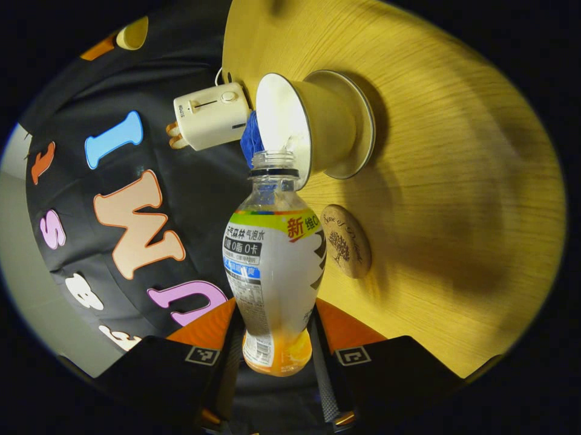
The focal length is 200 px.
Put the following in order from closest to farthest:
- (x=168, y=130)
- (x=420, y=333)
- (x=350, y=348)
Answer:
1. (x=350, y=348)
2. (x=420, y=333)
3. (x=168, y=130)

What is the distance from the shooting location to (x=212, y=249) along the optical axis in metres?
0.620

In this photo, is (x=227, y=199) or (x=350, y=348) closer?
(x=350, y=348)

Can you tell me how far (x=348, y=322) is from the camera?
0.092 m

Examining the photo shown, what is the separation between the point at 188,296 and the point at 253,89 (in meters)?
0.774

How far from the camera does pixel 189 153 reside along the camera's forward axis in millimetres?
580

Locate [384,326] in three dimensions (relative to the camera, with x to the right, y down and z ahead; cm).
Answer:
(11.5, 14.6, 17.7)

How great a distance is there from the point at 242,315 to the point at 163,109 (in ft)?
2.524

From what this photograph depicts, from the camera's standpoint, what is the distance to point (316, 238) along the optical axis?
0.094 metres

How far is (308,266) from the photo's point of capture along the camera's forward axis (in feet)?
0.291

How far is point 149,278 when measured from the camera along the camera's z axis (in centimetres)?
55.5

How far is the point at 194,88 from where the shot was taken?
1.489ft

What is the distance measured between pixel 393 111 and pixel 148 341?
0.186 m

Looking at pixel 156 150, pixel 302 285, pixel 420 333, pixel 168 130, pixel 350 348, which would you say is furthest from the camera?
pixel 156 150

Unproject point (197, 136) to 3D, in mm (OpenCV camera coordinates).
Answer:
(-196, -200, 347)

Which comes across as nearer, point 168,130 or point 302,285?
point 302,285

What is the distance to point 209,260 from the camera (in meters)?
0.620

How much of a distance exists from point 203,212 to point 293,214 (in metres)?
0.591

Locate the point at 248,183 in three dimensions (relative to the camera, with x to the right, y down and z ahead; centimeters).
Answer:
(-14.3, -13.4, 64.3)

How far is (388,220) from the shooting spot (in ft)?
0.434

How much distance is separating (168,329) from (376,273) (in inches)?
35.14

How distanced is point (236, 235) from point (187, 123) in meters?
0.358
